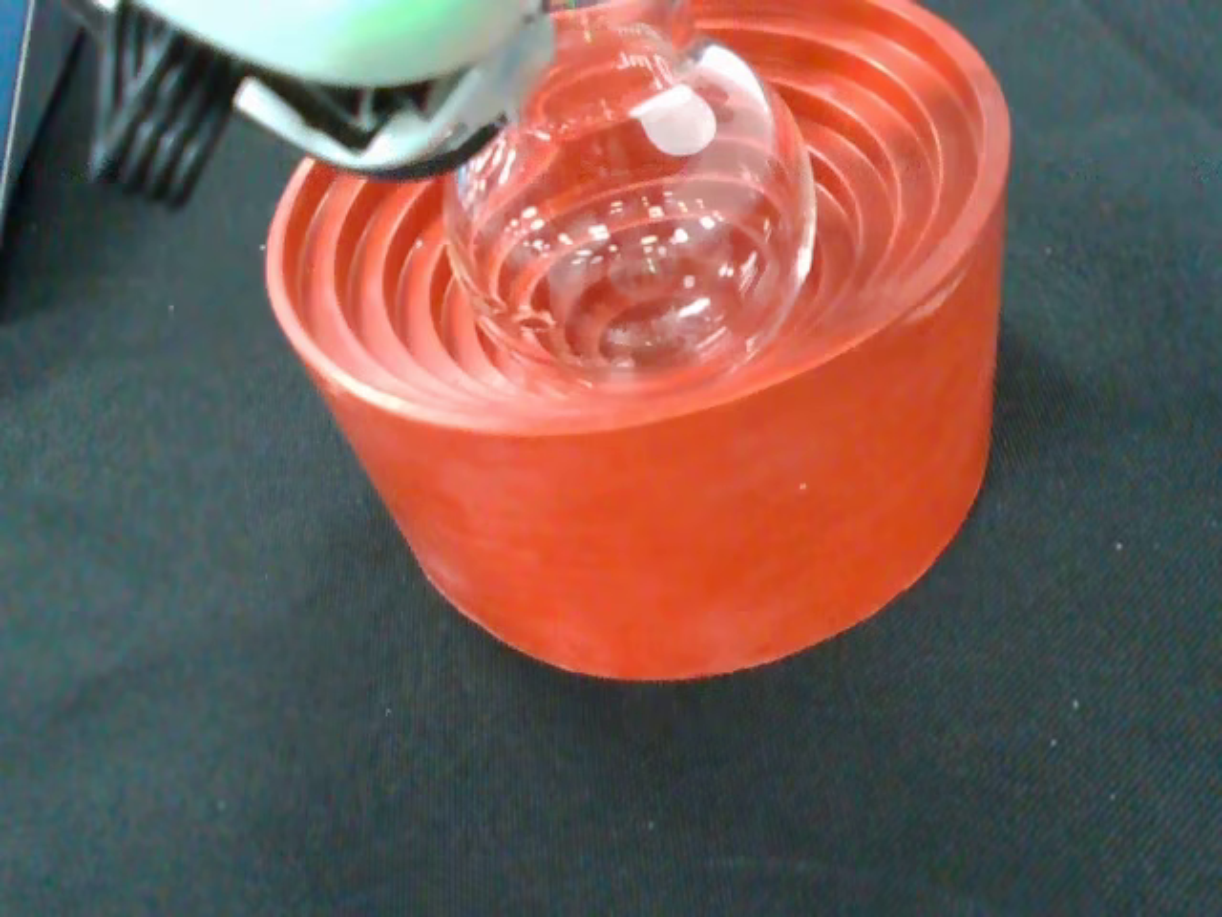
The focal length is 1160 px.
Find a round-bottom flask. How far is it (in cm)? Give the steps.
Position in the image: (631, 230)
Opposite edges: (445, 192), (814, 192)
Size in pixels = 814 − 445 = 369 px
True size ≈ 4.8 cm
Depth = focal length × true size ÷ size in pixels = 1160 × 4.8 ÷ 369 = 15.1 cm
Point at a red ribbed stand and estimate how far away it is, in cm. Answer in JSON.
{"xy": [684, 533], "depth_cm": 13.3}
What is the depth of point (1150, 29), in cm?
23.2
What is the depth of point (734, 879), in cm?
13.6
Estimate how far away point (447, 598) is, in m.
0.170
